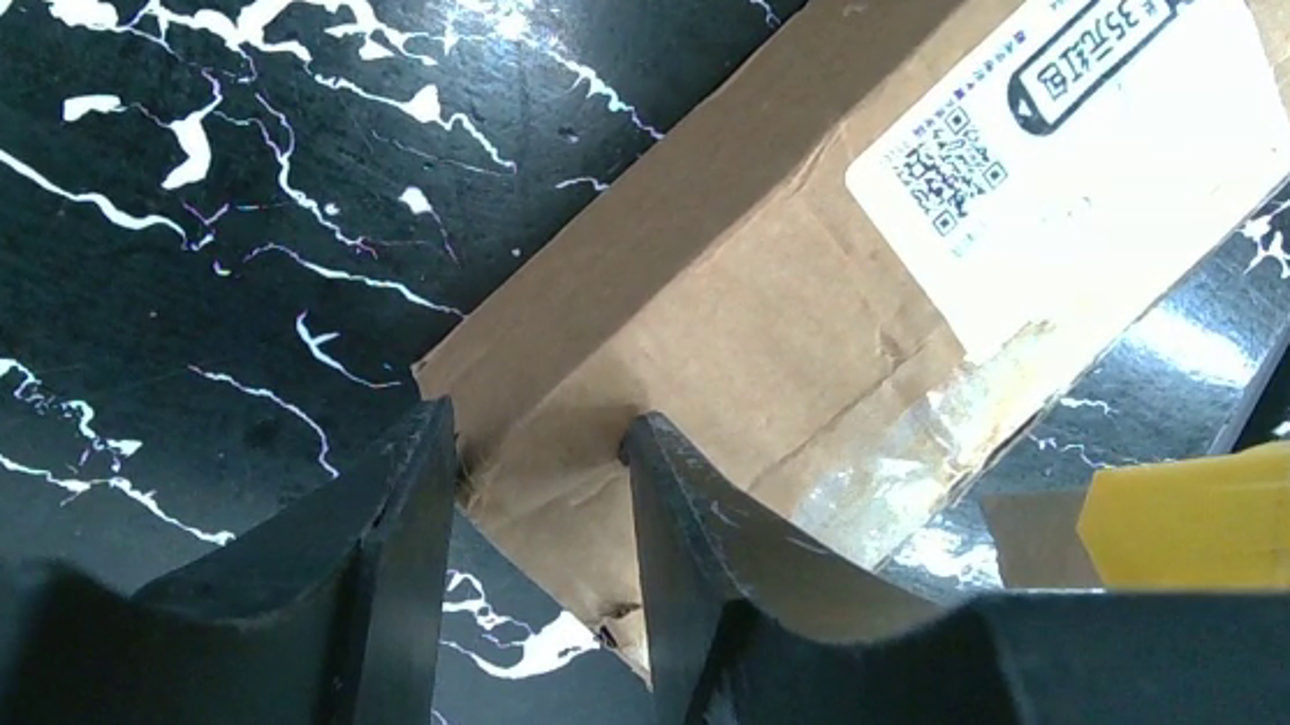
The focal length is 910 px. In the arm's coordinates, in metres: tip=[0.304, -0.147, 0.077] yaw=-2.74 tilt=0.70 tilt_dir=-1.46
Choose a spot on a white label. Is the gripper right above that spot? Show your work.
White label: pixel (1115, 126)
Where the gripper would land: (547, 431)
Gap right in the image ≈ 0.098 m
Gap up in the image ≈ 0.051 m
Image right, in the arm's axes = (cos(yaw), sin(yaw)) = (cos(-2.74), sin(-2.74)) = (-0.920, -0.391)
Image up, in the arm's axes = (-sin(yaw), cos(yaw)) = (0.391, -0.920)
Move = gap right × image right + gap up × image up = 0.098 × (-0.920, -0.391) + 0.051 × (0.391, -0.920) = (-0.070, -0.085) m
New position = tip + move = (0.304, -0.147) + (-0.070, -0.085) = (0.234, -0.232) m
Distance to move = √((-0.070)² + (-0.085)²) = 0.110 m
Lined up (within 0.02 m)? 0.110 ≥ 0.02, so no
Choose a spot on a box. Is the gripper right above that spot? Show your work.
Box: pixel (1022, 114)
Where the gripper would land: (547, 431)
Gap right in the image ≈ 0.079 m
Gap up in the image ≈ 0.052 m
Image right, in the arm's axes = (cos(yaw), sin(yaw)) = (cos(-2.74), sin(-2.74)) = (-0.920, -0.391)
Image up, in the arm's axes = (-sin(yaw), cos(yaw)) = (0.391, -0.920)
Move = gap right × image right + gap up × image up = 0.079 × (-0.920, -0.391) + 0.052 × (0.391, -0.920) = (-0.052, -0.079) m
New position = tip + move = (0.304, -0.147) + (-0.052, -0.079) = (0.252, -0.226) m
Distance to move = √((-0.052)² + (-0.079)²) = 0.095 m
Lined up (within 0.02 m)? 0.095 ≥ 0.02, so no
